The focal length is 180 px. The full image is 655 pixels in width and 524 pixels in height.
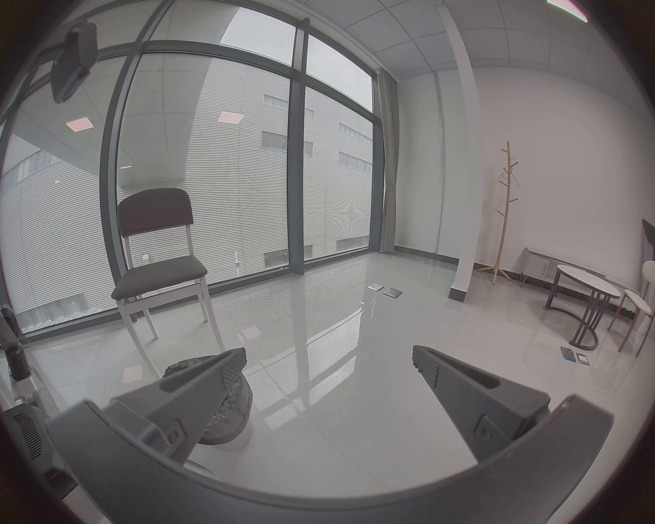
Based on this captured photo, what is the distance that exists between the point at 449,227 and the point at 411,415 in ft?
7.984

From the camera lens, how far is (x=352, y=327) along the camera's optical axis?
0.995 m

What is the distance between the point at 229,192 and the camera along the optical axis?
1264 mm

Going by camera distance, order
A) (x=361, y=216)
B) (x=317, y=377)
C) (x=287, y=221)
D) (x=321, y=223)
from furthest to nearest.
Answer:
(x=361, y=216) → (x=321, y=223) → (x=287, y=221) → (x=317, y=377)

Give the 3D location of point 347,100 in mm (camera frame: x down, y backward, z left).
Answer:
(-2068, -1761, -261)

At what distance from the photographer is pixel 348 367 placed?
2.345 ft

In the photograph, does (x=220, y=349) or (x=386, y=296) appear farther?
(x=386, y=296)

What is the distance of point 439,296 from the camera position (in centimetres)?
132.9

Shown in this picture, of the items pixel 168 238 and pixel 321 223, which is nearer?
pixel 168 238

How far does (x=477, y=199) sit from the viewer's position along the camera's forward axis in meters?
1.015

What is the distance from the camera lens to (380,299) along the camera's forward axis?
51.68 inches

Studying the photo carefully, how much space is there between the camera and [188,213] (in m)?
0.766

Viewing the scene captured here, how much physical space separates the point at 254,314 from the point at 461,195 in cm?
274.5

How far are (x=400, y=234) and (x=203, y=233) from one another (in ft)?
8.643

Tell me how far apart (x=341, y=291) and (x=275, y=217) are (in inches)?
35.83

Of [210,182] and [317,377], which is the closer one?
[317,377]

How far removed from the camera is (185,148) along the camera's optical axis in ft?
3.056

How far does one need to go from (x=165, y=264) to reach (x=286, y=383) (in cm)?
74.1

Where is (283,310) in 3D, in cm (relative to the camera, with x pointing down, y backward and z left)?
(32.6, -114.1, 29.2)

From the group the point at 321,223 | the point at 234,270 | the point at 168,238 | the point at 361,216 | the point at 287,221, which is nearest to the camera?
the point at 168,238

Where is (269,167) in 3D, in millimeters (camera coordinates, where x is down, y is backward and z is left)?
(-856, -1441, 522)

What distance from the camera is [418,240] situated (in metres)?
2.523

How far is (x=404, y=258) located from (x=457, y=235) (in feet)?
2.714
